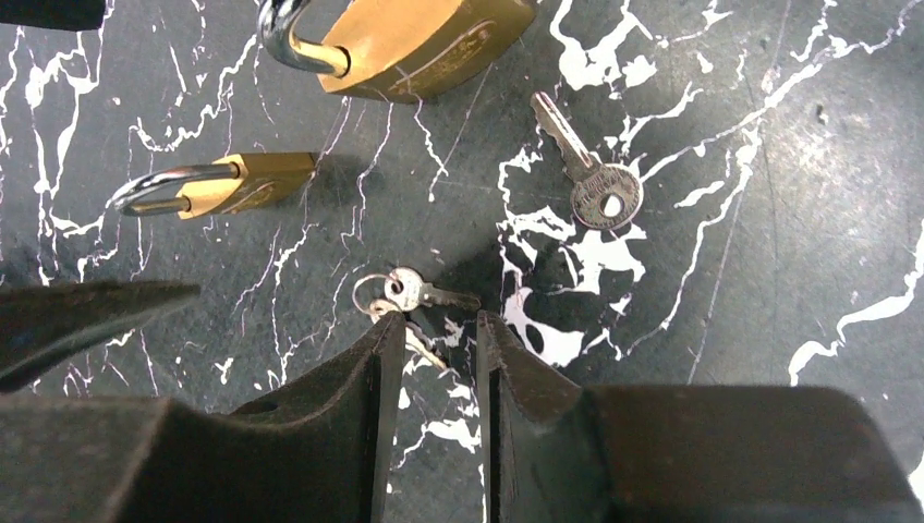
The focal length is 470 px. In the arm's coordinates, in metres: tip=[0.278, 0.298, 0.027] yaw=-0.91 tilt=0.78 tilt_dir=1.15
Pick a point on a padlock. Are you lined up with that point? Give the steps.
Padlock: pixel (405, 48)
Spot straight below the gripper: (453, 312)
Error right in the image ≈ 0.008 m (as if seen from straight overhead; perspective puts the point's pixel left of the landing spot)
Error up in the image ≈ 0.074 m
Image right, in the arm's axes = (cos(yaw), sin(yaw)) = (cos(-0.91), sin(-0.91)) = (0.614, -0.790)
Image up, in the arm's axes = (-sin(yaw), cos(yaw)) = (0.790, 0.614)
Move = error right × image right + error up × image up = 0.008 × (0.614, -0.790) + 0.074 × (0.790, 0.614) = (0.063, 0.039) m
New position = tip + move = (0.278, 0.298) + (0.063, 0.039) = (0.341, 0.337) m
Distance to move = √(0.063² + 0.039²) = 0.074 m
Lined up (within 0.02 m)? 0.074 ≥ 0.02, so no
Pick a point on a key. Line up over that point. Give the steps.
Key: pixel (607, 185)
Spot straight below the gripper: (453, 312)
Error right in the image ≈ 0.048 m
Error up in the image ≈ 0.042 m
Image right, in the arm's axes = (cos(yaw), sin(yaw)) = (cos(-0.91), sin(-0.91)) = (0.614, -0.790)
Image up, in the arm's axes = (-sin(yaw), cos(yaw)) = (0.790, 0.614)
Move = error right × image right + error up × image up = 0.048 × (0.614, -0.790) + 0.042 × (0.790, 0.614) = (0.063, -0.012) m
New position = tip + move = (0.278, 0.298) + (0.063, -0.012) = (0.341, 0.286) m
Distance to move = √(0.063² + (-0.012)²) = 0.064 m
Lined up already (within 0.02 m)? 0.064 ≥ 0.02, so no
